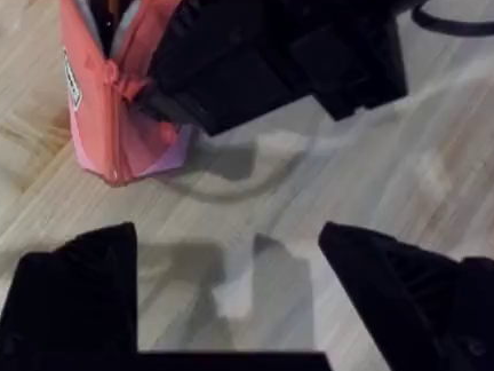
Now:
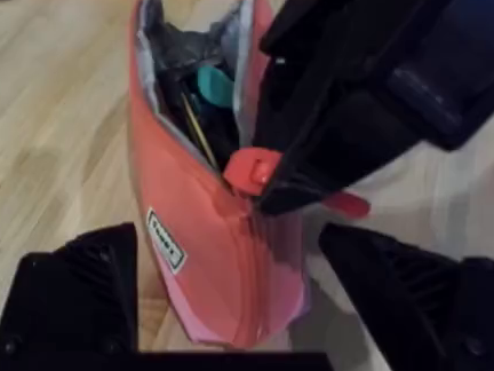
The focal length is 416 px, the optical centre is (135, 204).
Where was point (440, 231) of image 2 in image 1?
[322, 135]
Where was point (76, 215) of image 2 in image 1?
[12, 37]
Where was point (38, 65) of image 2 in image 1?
out of view
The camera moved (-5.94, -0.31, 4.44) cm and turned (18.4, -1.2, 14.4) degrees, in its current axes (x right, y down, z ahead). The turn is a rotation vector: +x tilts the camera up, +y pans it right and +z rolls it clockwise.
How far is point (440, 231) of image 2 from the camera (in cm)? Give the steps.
Same point in image 1: (322, 135)
Lens distortion: small
Corrected for the turn = (322, 135) rotated by (-18.4, 1.2, -14.4) degrees = (323, 223)
Shift in x = 323 - 440 = -117 px
Pixels from centre = 323 - 135 = 188 px
Depth = (focal length * move right - pixels from centre * move ahead) / shift = (416 * (-5.94) - 188 * 4.44) / (-117) = (-2471.04 - 834.72) / (-117) = -3305.76 / (-117) = 28.3 cm
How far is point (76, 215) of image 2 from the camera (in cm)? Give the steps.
Same point in image 1: (12, 37)
Lens distortion: small
Corrected for the turn = (12, 37) rotated by (-18.4, 1.2, -14.4) degrees = (9, 210)
Shift in x = 9 - 76 = -67 px
Pixels from centre = 9 - 135 = -126 px
Depth = (focal length * move right - pixels from centre * move ahead) / shift = (416 * (-5.94) - (-126) * 4.44) / (-67) = (-2471.04 - (-559.44)) / (-67) = -1911.6 / (-67) = 28.5 cm
